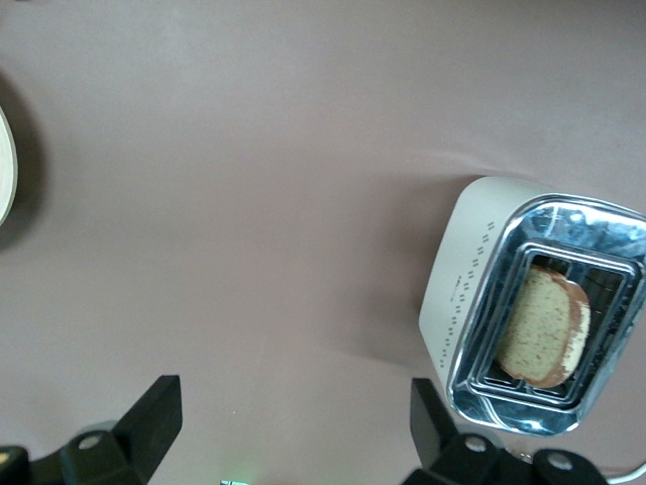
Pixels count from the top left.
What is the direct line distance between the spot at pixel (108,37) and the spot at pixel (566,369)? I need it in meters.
Roughly 0.617 m in a straight line.
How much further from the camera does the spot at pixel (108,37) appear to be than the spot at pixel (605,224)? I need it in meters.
Roughly 0.133 m farther from the camera.
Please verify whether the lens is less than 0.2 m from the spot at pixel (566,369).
No.
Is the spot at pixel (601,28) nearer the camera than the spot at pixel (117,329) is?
Yes.
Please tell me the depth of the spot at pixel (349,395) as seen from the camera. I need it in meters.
I'd say 0.608 m.
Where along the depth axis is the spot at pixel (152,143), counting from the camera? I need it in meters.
Its depth is about 0.511 m.
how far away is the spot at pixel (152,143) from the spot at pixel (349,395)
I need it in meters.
approx 0.463 m
